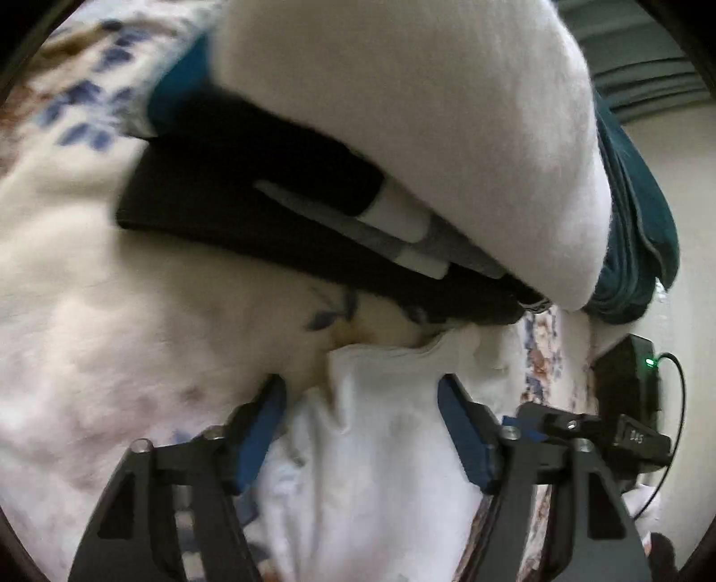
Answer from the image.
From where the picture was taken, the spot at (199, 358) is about 0.104 meters away.
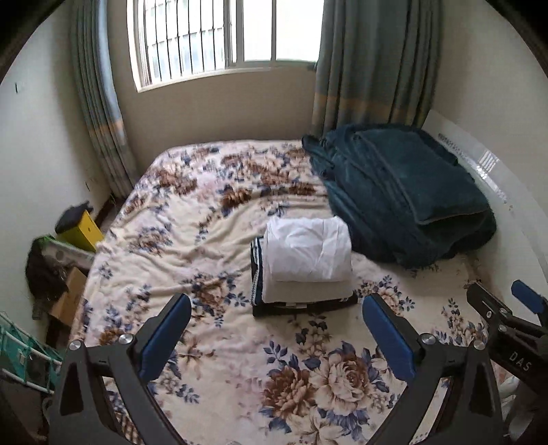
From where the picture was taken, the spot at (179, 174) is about 1.054 meters away.
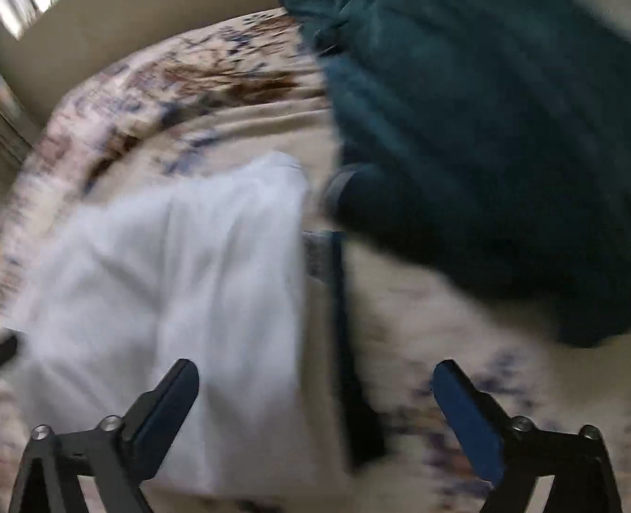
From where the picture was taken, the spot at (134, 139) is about 0.479 meters away.
